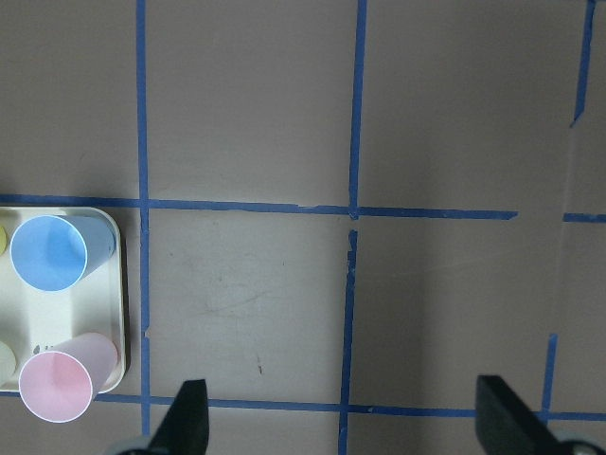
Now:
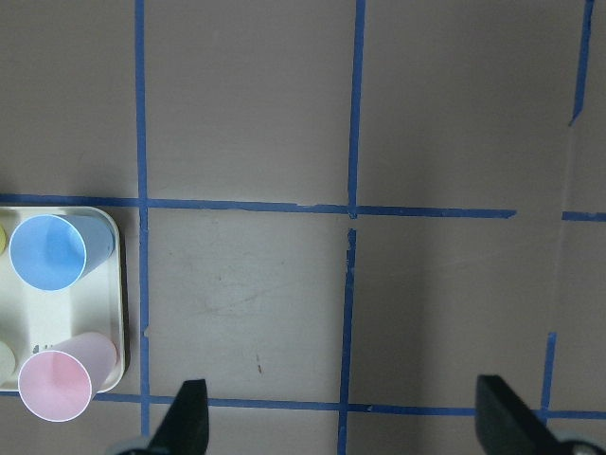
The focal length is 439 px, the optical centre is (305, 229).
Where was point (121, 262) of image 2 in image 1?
[122, 262]
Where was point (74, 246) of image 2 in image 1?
[75, 247]
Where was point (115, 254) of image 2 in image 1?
[115, 255]
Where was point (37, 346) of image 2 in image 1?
[38, 346]
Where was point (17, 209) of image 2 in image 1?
[18, 210]
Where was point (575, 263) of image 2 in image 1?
[576, 265]
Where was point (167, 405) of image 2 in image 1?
[167, 405]
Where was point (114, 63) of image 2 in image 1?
[115, 63]
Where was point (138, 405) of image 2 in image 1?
[139, 405]
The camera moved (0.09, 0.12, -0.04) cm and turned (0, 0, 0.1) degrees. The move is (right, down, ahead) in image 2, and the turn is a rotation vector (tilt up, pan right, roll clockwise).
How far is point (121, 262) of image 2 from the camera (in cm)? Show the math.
Match in image 1: (122, 262)
Lens distortion: small
With the camera's turn undone = (122, 262) rotated by (0, 0, -0.1) degrees = (122, 262)
Disparity in x = 122 - 121 = 1 px, too small to triangulate
Depth by eye: about 51.3 cm
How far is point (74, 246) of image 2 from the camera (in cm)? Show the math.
Match in image 1: (75, 247)
Lens distortion: small
With the camera's turn undone = (75, 247) rotated by (0, 0, -0.1) degrees = (75, 247)
Disparity in x = 75 - 74 = 1 px, too small to triangulate
Depth by eye: about 49.8 cm
